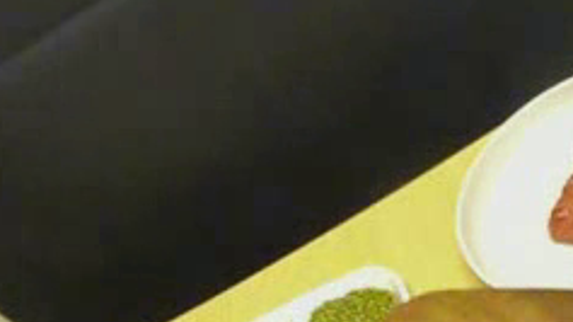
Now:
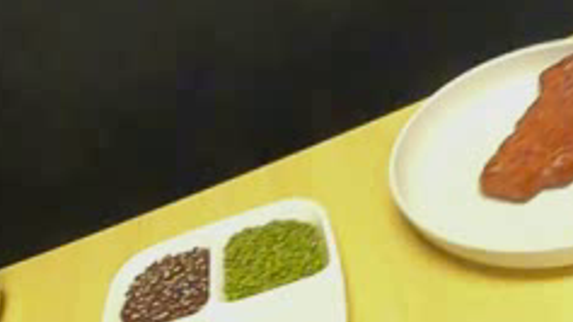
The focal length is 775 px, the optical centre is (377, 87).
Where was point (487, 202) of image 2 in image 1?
[558, 249]
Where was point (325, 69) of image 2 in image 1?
[379, 114]
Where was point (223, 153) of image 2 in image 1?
[288, 222]
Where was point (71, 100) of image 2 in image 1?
[133, 186]
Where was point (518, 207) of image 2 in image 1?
out of view
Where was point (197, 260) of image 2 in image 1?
out of view
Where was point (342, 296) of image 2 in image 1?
out of view
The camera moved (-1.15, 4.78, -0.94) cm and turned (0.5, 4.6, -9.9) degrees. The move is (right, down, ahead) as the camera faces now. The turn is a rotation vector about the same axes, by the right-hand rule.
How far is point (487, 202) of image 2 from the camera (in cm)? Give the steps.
Same point in image 1: (558, 249)
Lens distortion: too large to triangulate
Depth by eye ~ 44.3 cm
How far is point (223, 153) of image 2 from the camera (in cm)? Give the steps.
Same point in image 1: (288, 222)
Lens distortion: too large to triangulate
Depth by eye ~ 70.3 cm
